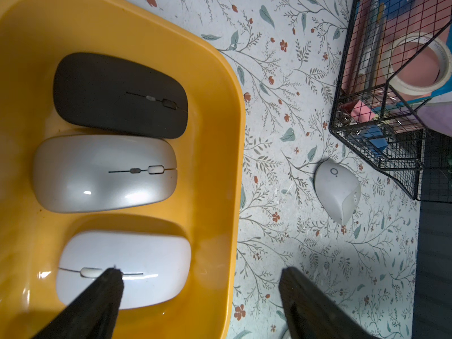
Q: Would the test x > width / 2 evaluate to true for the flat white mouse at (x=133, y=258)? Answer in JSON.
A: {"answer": "no"}
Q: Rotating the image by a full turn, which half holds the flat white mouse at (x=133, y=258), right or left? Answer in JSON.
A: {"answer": "left"}
